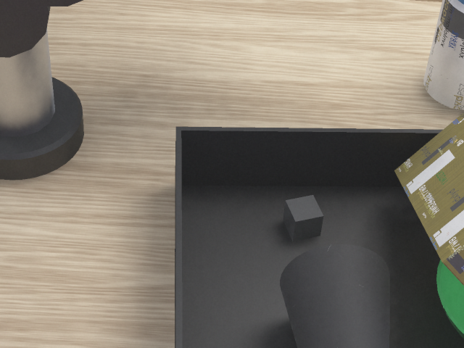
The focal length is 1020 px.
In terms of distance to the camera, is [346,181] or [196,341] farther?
[346,181]

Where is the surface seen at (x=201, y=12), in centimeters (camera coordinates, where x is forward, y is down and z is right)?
(117.7, -18.7, -3.5)

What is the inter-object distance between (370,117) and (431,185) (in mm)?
222

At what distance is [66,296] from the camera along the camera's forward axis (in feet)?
2.89

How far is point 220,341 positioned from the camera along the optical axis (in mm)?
852

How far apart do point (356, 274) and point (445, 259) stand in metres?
0.09

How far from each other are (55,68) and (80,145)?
0.13 meters

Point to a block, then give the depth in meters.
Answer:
(303, 217), 0.919 meters

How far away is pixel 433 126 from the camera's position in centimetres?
105.9

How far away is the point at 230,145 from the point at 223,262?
0.11 metres

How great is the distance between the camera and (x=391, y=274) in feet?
2.99

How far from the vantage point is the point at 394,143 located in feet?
3.11

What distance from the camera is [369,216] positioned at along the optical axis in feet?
3.15

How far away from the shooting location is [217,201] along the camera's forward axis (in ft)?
3.16

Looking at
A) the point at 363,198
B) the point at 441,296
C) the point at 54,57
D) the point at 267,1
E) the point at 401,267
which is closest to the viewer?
the point at 441,296

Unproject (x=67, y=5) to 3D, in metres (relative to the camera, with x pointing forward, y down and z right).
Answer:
(0.842, -0.139, -0.136)

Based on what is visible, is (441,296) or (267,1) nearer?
(441,296)

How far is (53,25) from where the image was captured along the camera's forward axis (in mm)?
1146
